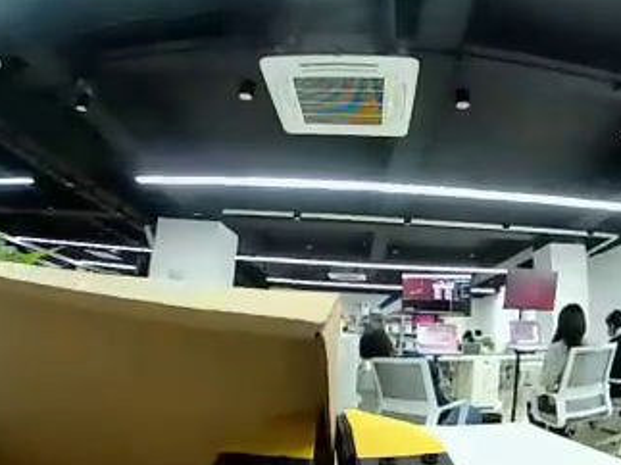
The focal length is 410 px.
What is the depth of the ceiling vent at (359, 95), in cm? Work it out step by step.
Physical size ≈ 95.7 cm
Opposite edges: (270, 95), (414, 95)
Size in pixels = 414 − 270 = 144 px
Distance = focal length × physical size ÷ size in pixels = 410 × 95.7 ÷ 144 = 272.5 cm
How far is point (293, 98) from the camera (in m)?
2.64
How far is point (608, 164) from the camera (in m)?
3.26
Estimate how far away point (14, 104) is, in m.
2.83
